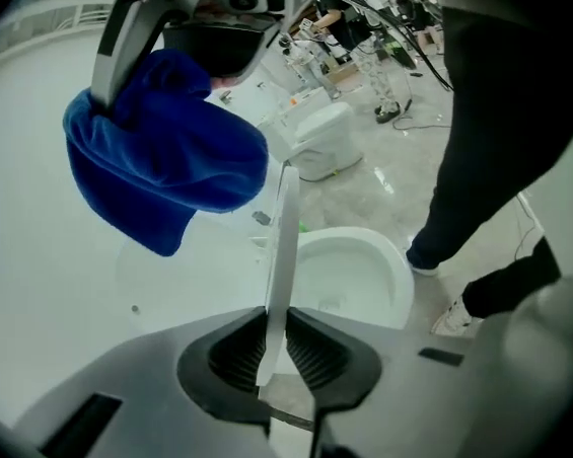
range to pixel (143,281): 25.6 cm
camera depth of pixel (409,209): 71.1 cm
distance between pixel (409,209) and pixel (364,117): 144.6 cm
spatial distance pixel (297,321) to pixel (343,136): 124.3 cm
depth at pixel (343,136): 100.1 cm
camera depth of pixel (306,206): 124.7 cm
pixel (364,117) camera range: 147.8 cm
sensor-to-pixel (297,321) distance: 8.9 cm
